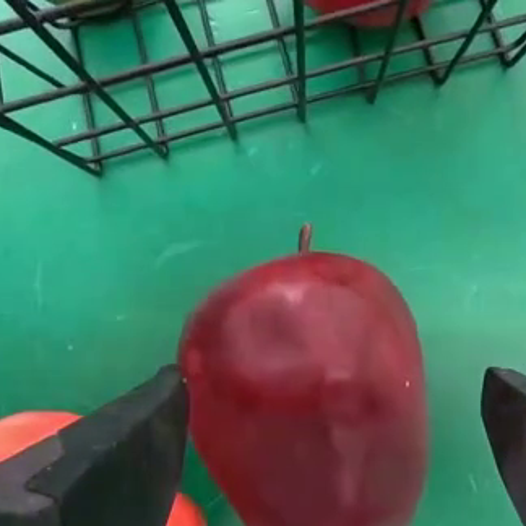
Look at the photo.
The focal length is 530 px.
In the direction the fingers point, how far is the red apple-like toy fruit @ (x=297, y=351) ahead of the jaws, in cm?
0.7 cm or so.
